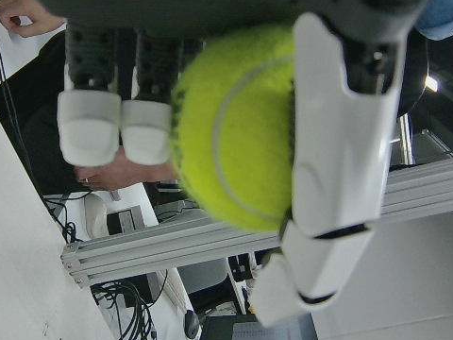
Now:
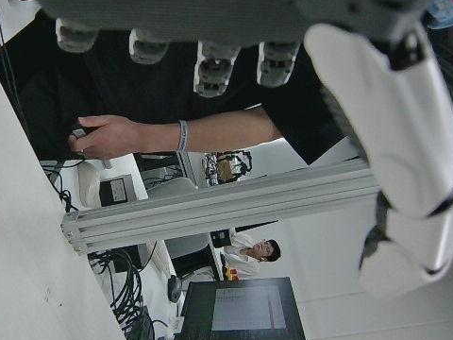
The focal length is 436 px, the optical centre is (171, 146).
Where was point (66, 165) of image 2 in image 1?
[72, 197]
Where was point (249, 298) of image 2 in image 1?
[268, 333]
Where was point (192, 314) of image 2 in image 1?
out of view
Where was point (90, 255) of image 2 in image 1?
[93, 288]
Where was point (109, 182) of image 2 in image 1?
[117, 214]
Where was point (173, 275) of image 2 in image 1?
[189, 310]
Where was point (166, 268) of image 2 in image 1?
[182, 303]
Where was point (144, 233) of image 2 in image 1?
[148, 263]
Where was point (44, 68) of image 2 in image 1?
[48, 102]
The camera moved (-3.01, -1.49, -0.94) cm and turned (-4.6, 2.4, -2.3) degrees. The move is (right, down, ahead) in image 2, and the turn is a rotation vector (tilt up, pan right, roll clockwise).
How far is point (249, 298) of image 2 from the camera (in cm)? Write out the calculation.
Match in image 1: (268, 333)
Lens distortion: small
Without the rotation = (268, 333) rotated by (4.6, -2.4, 2.3) degrees = (240, 295)
Parallax in x = 240 − 249 = -9 px, too small to triangulate
Depth by eye ≈ 130.8 cm
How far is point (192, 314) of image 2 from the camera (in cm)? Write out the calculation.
Match in image 1: out of view, so can't triangulate
Depth by eye ≈ 126.3 cm
